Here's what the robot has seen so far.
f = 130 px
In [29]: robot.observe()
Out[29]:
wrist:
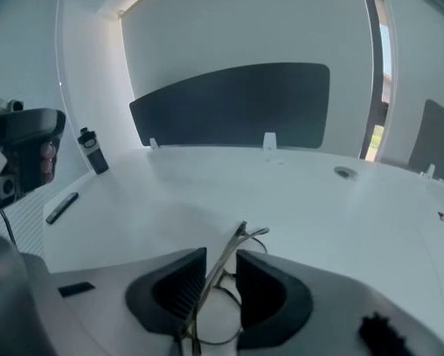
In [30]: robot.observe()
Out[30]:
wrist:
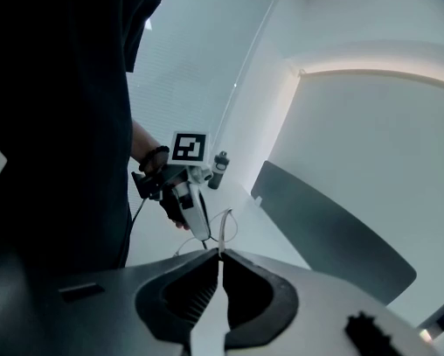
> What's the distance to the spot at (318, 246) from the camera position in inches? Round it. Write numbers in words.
Fifteen inches
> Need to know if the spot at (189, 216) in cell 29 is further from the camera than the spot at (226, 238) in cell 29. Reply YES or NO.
YES
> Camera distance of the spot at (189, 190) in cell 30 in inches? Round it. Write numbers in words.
Eight inches
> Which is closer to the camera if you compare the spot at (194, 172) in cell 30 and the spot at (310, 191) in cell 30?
The spot at (194, 172) in cell 30
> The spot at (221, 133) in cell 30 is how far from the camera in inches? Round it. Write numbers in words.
Thirty-six inches
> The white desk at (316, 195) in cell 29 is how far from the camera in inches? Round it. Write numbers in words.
Nine inches
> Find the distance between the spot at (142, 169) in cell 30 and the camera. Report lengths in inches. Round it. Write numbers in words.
Ten inches
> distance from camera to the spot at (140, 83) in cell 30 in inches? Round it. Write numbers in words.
Twenty-seven inches
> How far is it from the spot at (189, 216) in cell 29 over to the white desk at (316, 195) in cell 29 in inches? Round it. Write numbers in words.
Ten inches
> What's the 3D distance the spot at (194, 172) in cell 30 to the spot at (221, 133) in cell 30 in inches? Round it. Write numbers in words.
Thirty inches
